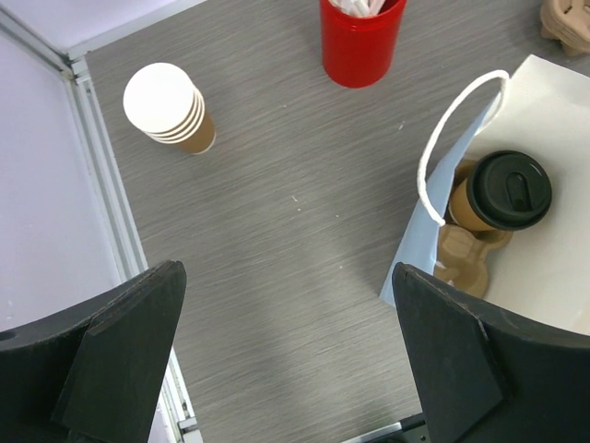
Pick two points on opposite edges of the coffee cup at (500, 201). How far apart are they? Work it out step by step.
Physical size: about 8.4 cm
Opposite edges: (499, 151), (501, 229)
Size in the image = sqrt((501 - 499)^2 + (229 - 151)^2) = 78 px
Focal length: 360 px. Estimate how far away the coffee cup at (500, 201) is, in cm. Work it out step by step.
Distance from the camera = focal length * physical size / size in the image = 360 * 8.4 / 78 = 38.8 cm
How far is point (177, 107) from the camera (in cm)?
43.1
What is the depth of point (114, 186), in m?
0.577
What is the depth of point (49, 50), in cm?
60.1
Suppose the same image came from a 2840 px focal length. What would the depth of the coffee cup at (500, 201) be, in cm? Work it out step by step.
Distance from the camera = focal length * physical size / size in the image = 2840 * 8.4 / 78 = 305.8 cm
